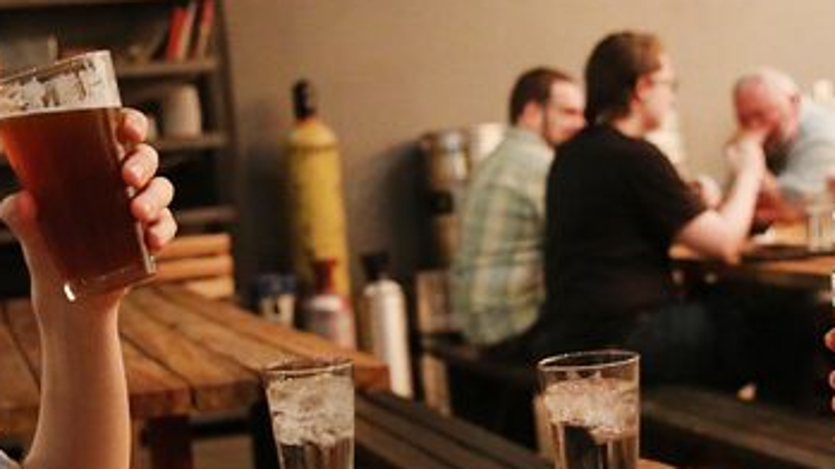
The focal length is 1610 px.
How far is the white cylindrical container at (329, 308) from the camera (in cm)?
689.5
